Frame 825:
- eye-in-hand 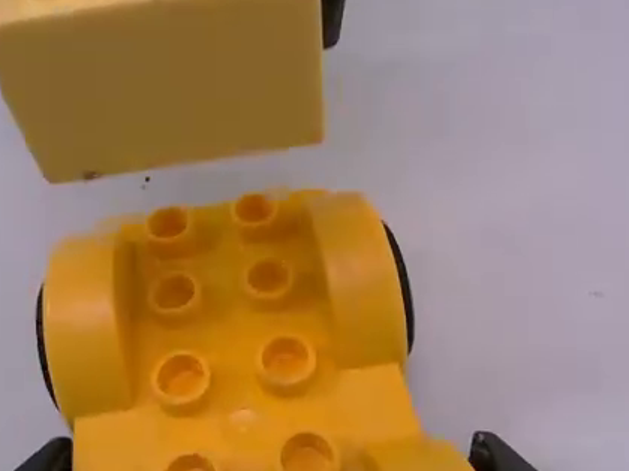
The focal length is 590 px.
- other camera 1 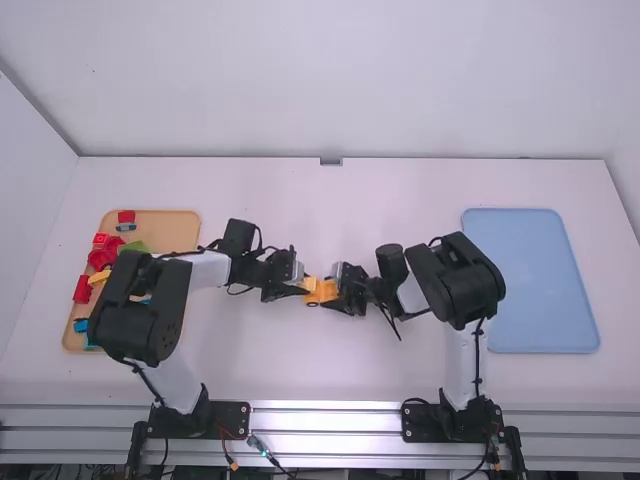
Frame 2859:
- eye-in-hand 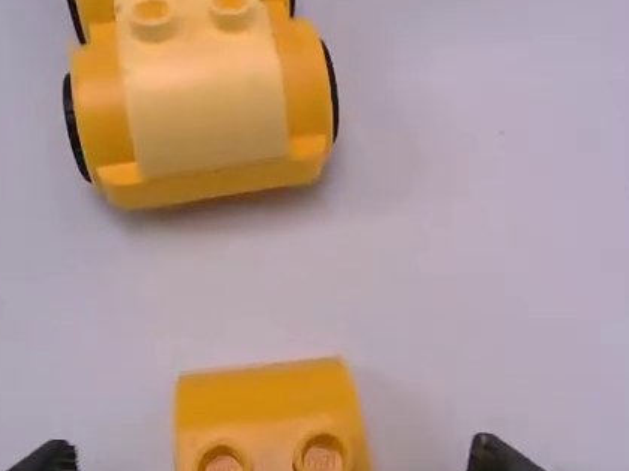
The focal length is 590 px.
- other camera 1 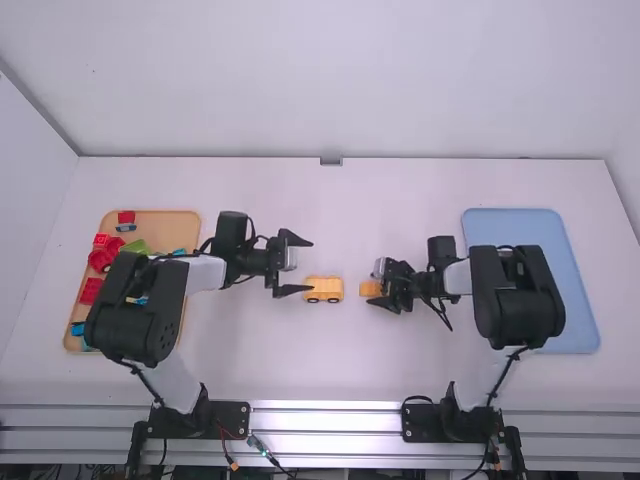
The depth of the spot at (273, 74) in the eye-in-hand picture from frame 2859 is 12.2 cm.
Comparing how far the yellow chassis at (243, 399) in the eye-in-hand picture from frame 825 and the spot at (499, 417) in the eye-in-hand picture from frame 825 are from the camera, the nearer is the yellow chassis at (243, 399) in the eye-in-hand picture from frame 825.
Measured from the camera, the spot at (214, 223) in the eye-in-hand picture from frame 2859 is 14.4 cm away.
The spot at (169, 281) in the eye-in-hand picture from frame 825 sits 9.8 cm from the camera.
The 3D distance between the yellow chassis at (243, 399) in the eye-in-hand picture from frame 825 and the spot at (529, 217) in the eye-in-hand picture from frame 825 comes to 8.9 cm.
